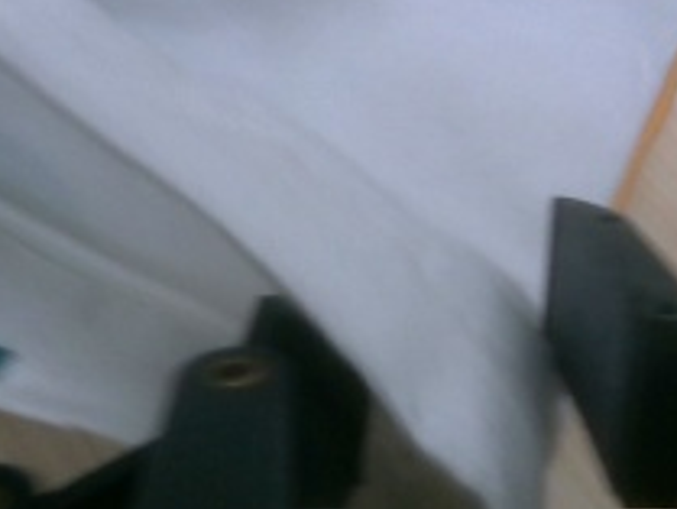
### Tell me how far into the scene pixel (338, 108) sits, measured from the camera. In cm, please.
16.3 centimeters

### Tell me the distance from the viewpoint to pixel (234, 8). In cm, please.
16.7 centimeters

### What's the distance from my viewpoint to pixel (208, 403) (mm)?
67 millimeters

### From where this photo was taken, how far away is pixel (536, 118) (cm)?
17.2 centimeters

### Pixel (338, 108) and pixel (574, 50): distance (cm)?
7.1 centimeters

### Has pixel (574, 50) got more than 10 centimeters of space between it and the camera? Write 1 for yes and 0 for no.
1

